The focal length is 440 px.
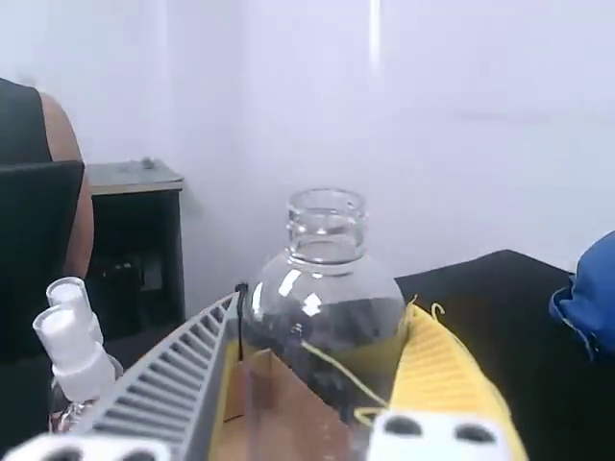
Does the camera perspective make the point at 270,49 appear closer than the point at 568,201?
No

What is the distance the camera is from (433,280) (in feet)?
2.20

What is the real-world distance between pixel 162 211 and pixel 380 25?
94.2 centimetres

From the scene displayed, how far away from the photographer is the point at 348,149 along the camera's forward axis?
110.1 cm

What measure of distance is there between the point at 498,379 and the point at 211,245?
4.229ft

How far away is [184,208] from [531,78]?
1.20m

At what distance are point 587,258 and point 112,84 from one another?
146.6 cm

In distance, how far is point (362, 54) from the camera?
102.3 centimetres

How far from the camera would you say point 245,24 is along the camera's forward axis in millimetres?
1271

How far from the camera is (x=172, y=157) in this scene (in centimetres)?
158.7

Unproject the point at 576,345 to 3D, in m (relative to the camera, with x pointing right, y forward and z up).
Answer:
(0.315, 0.494, -0.136)

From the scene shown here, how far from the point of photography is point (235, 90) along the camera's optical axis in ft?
4.41

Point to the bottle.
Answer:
(325, 289)

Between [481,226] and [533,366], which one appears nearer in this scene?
[533,366]

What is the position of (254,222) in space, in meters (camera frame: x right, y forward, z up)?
(-0.140, 1.446, 0.007)

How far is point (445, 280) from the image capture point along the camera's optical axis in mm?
673

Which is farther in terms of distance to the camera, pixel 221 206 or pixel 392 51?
pixel 221 206

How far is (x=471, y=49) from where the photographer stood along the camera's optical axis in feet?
2.77
